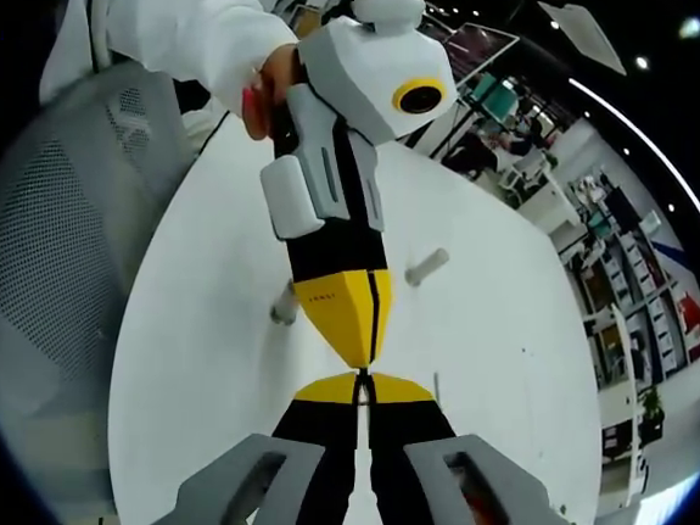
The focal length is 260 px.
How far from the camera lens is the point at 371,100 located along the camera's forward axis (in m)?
0.106

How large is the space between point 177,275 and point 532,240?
91.9cm

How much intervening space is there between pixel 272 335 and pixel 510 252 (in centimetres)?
57.8

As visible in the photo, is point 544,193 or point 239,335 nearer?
point 239,335

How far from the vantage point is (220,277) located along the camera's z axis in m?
0.231

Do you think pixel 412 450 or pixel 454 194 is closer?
pixel 412 450

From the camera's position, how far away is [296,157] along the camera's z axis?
0.300ft

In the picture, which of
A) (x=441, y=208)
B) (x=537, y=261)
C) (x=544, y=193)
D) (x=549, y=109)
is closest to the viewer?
(x=441, y=208)

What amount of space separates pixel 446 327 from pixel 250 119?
324 millimetres

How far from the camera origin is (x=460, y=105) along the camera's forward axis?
1618 millimetres

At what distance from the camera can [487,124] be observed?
1.993 meters

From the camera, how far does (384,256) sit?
140mm

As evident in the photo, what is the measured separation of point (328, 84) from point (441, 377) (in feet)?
1.023

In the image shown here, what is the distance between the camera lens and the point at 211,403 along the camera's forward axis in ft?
0.553

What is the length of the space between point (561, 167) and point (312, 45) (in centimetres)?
564.9

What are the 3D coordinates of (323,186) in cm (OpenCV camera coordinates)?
(-1.0, -2.9, 9.6)

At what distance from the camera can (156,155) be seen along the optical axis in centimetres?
22.1

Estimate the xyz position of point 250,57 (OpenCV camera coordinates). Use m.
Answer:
(-0.059, -0.121, 0.110)

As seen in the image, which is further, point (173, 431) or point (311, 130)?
point (173, 431)

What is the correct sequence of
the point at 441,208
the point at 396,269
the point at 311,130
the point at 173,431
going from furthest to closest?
1. the point at 441,208
2. the point at 396,269
3. the point at 173,431
4. the point at 311,130

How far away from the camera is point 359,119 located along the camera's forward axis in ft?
0.399

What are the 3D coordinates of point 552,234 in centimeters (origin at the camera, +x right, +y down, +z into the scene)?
(289.3, -39.6, 287.8)

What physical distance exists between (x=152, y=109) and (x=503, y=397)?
604 millimetres
